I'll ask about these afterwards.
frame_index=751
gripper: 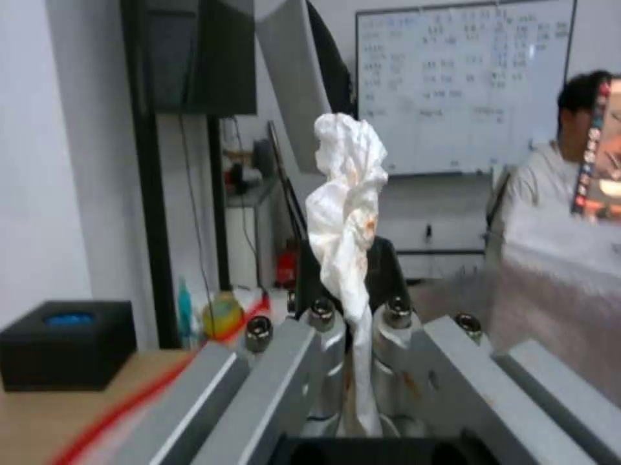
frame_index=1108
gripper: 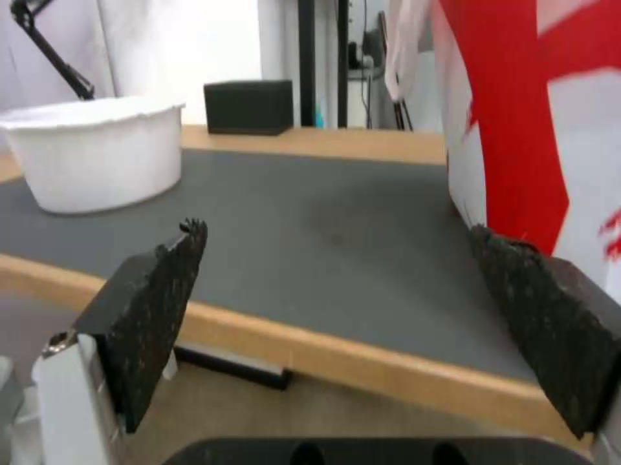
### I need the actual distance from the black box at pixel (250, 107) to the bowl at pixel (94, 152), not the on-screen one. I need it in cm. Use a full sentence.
Measured point to point, the black box at pixel (250, 107) and the bowl at pixel (94, 152) are 44.5 cm apart.

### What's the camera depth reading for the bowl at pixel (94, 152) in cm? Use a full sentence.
Along the camera's viewing axis, the bowl at pixel (94, 152) is 37.9 cm out.

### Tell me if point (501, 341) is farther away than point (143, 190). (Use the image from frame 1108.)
No

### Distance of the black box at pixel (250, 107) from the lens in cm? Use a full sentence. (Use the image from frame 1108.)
From the lens, the black box at pixel (250, 107) is about 77.9 cm away.

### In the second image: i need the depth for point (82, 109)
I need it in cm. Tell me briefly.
In camera coordinates, point (82, 109) has a depth of 52.1 cm.

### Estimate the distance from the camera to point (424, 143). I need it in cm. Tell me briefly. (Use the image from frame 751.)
The depth of point (424, 143) is 264.0 cm.

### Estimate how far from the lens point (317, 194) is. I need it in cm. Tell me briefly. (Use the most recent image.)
The photo places point (317, 194) at a depth of 46.4 cm.

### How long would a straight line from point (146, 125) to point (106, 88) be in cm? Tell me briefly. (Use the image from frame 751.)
The Euclidean distance from point (146, 125) to point (106, 88) measures 11.8 cm.

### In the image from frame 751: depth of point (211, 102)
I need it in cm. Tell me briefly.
Measured from the camera, point (211, 102) is 103.6 cm away.

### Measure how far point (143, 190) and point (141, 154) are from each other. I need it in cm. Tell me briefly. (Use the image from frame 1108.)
Point (143, 190) and point (141, 154) are 4.2 cm apart.

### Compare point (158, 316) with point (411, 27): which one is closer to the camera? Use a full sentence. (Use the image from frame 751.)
Between point (158, 316) and point (411, 27), the one closer to the camera is point (158, 316).

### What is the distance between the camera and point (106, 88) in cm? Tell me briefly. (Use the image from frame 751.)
The range from the camera to point (106, 88) is 73.5 cm.

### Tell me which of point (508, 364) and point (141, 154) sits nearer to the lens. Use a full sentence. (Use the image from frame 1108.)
Between point (508, 364) and point (141, 154), the one that comes first in depth is point (508, 364).

